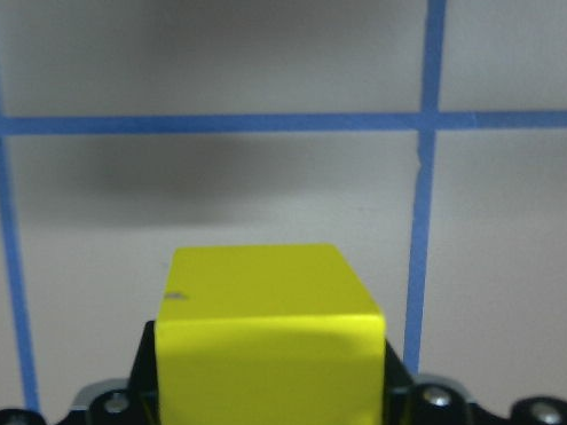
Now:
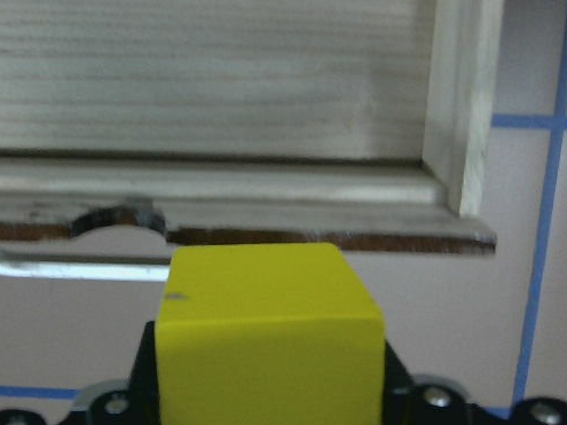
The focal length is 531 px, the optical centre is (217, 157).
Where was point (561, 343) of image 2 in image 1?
[498, 3]
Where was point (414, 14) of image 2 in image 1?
out of view
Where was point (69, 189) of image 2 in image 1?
out of view
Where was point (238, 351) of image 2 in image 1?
moved
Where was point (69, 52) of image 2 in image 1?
out of view
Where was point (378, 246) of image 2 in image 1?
out of view
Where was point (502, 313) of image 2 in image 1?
out of view
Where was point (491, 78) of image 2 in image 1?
out of view
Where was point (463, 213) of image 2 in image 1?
out of view
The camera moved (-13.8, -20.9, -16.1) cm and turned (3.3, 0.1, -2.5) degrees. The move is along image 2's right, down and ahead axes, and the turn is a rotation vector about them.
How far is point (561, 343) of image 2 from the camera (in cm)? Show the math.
In image 1: (498, 3)
Lens distortion: small
Corrected for the turn = (498, 3) rotated by (-3.3, -0.1, 2.5) degrees = (499, 48)
Shift in y = 48 − 343 = -295 px
Pixels from centre = 48 − 157 = -109 px
Depth = (focal length × move down − pixels from centre × move ahead) ÷ shift = (531 × (-20.9) − (-109) × (-16.1)) ÷ (-295) = (-11097.9 − 1754.9) ÷ (-295) = -12852.8 ÷ (-295) = 43.6 cm
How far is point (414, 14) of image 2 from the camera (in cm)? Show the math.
In image 1: out of view, so can't triangulate
Depth by eye ≈ 27.2 cm
